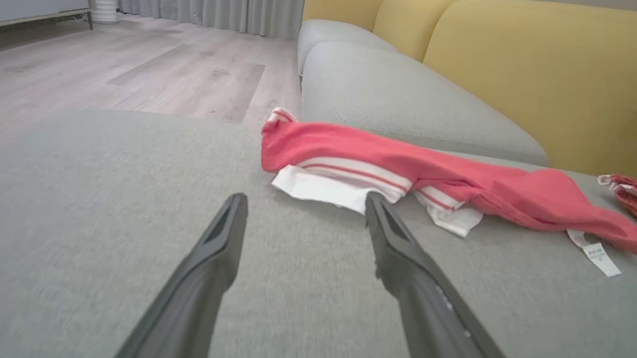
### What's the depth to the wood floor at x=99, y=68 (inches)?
62.2 in

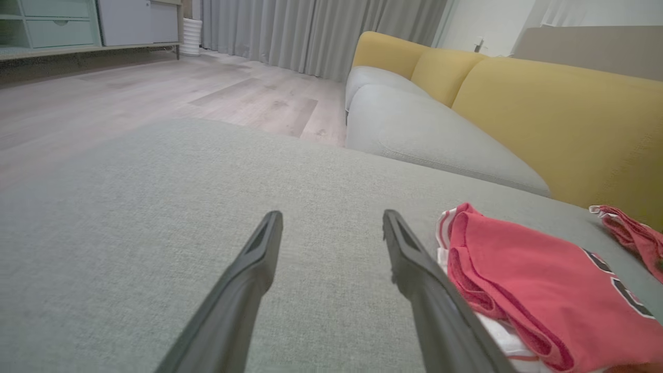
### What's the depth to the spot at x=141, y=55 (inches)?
93.6 in

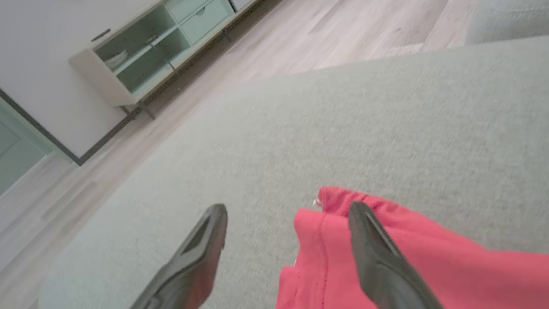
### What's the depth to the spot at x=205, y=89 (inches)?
75.7 in

